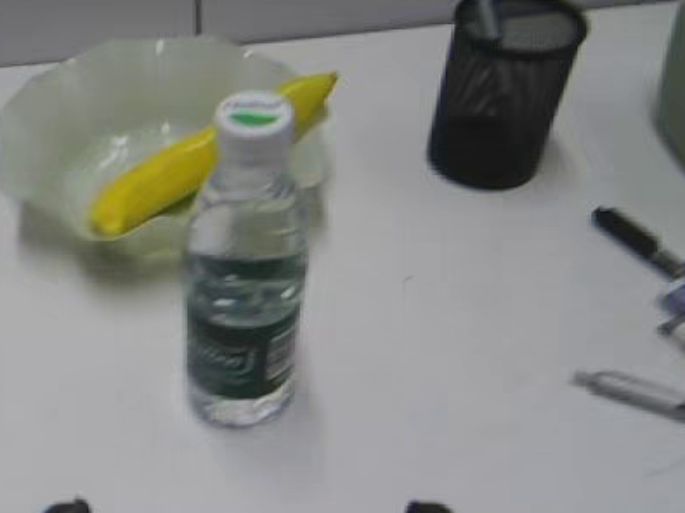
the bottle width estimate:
5.2 cm
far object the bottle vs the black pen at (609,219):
The black pen
